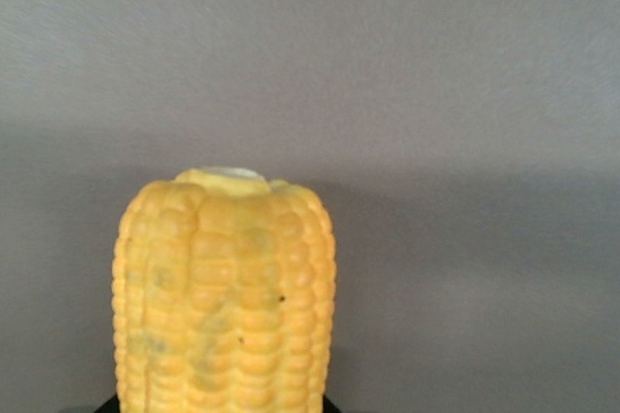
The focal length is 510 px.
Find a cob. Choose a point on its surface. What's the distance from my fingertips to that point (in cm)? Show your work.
Where the fingertips would meet: pixel (229, 384), depth: about 16.4 cm
Cob: pixel (226, 263), depth: about 10.3 cm
Ahead = object depth - fingertip depth = 10.3 - 16.4 = -6.1 cm
Right of the fingertips: about 0.3 cm
Down from the fingertips: about -4.7 cm
Distance = sqrt(ahead^2 + right^2 + down^2) = sqrt((-6.1)^2 + 0.3^2 + (-4.7)^2) = 7.7 cm
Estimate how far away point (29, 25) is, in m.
0.154
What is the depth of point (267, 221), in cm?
10.8
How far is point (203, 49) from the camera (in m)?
0.152
